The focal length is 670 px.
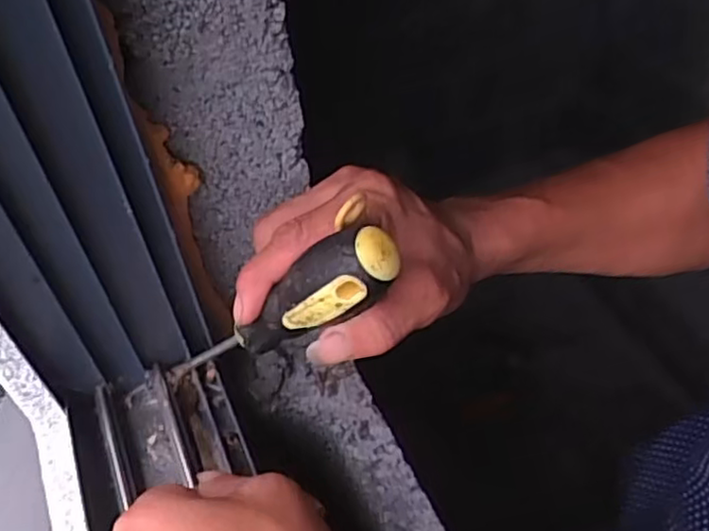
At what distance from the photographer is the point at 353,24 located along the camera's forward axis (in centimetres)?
144.0

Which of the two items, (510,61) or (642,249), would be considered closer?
(642,249)

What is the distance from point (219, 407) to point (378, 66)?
1268 millimetres

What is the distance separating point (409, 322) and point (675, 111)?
58.91 inches

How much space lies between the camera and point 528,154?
1661 mm

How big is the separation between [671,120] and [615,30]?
256 millimetres

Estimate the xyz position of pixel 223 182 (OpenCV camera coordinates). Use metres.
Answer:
(-0.070, -0.044, 0.358)

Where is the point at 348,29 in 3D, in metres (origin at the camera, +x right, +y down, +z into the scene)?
(-0.013, -0.512, 1.446)

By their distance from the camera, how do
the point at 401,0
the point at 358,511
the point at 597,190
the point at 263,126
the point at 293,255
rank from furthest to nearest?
the point at 401,0
the point at 358,511
the point at 597,190
the point at 263,126
the point at 293,255

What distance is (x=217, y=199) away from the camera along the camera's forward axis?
0.364 m

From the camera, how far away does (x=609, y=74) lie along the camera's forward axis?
5.039ft

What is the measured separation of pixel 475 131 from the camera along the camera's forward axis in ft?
5.372

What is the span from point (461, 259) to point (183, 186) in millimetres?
144

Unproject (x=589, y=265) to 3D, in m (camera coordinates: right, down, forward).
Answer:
(0.143, 0.000, 0.407)

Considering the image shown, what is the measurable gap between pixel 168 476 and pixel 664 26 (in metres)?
1.495

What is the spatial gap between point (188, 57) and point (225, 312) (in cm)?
16.7

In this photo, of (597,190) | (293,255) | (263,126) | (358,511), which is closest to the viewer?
(293,255)

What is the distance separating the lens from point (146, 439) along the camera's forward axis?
1.233ft

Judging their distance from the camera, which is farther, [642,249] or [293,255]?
[642,249]

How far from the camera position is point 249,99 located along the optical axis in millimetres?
329

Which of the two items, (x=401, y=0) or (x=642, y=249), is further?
(x=401, y=0)

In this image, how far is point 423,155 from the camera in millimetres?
1671

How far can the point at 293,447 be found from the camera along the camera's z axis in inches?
17.29
